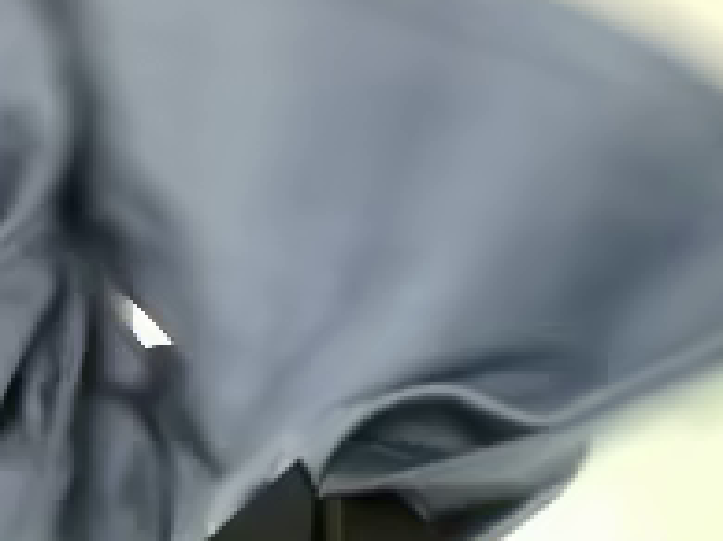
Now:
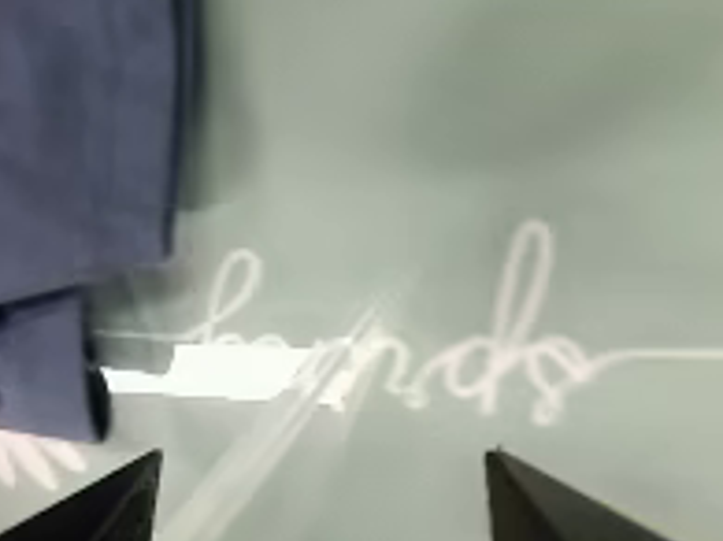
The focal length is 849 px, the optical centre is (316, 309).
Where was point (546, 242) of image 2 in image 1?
out of view
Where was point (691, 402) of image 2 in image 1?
out of view
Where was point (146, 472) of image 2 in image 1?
on the gripper
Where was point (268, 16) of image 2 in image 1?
out of view
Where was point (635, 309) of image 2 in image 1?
out of view
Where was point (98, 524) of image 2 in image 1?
on the gripper
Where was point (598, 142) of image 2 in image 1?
out of view
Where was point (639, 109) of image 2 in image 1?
out of view
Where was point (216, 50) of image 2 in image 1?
out of view
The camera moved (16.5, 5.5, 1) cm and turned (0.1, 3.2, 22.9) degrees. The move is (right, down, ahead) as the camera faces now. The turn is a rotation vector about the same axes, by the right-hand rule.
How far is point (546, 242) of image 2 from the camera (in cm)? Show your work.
Same point in image 1: out of view, so can't triangulate
Depth by eye ≈ 17.2 cm
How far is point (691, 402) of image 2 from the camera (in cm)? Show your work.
Same point in image 1: out of view, so can't triangulate
Depth by eye ≈ 17.7 cm
